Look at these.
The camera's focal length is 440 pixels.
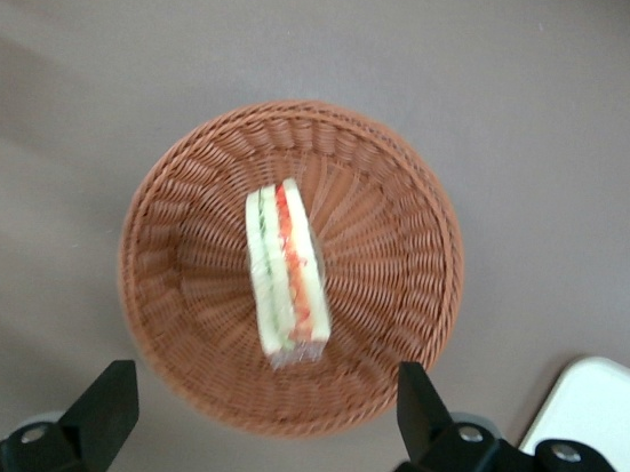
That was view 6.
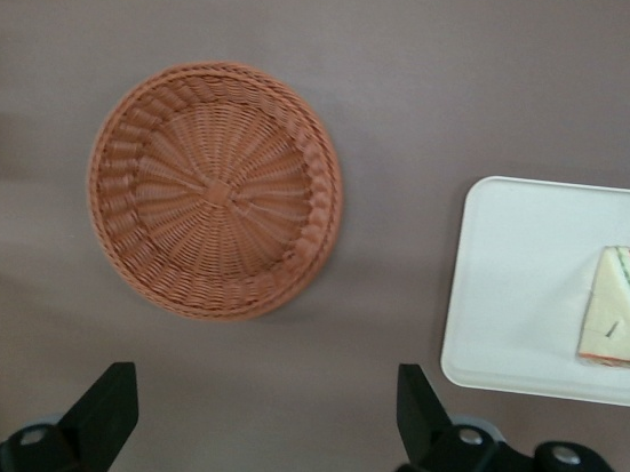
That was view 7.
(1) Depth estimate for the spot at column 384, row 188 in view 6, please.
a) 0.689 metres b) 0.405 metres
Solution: b
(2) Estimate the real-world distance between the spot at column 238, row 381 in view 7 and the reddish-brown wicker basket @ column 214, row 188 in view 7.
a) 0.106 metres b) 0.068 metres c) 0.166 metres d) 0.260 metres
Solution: d
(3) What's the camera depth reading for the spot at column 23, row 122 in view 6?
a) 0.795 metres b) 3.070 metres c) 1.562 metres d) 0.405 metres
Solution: d
